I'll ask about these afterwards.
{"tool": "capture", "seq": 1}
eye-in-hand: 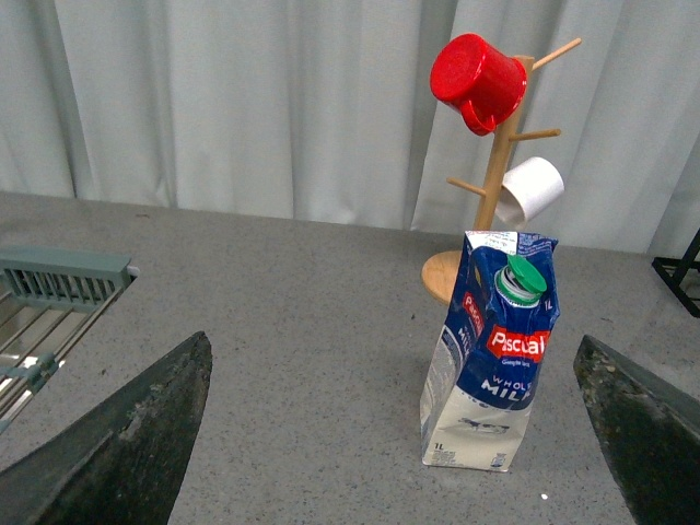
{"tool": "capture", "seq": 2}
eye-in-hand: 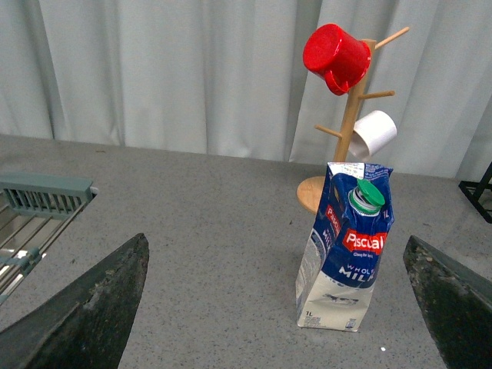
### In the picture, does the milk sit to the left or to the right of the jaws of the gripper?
Right

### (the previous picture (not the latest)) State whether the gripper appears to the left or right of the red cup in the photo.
Left

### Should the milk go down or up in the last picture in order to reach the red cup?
Up

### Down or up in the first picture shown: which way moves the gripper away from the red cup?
Down

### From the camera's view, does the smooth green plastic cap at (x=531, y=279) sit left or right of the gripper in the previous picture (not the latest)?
Right

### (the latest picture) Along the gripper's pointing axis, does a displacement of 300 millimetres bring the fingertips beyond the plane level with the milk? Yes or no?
Yes

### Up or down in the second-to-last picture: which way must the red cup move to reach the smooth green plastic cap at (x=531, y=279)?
Down

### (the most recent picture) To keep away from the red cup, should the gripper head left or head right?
Left

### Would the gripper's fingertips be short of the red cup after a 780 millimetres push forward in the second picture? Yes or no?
No

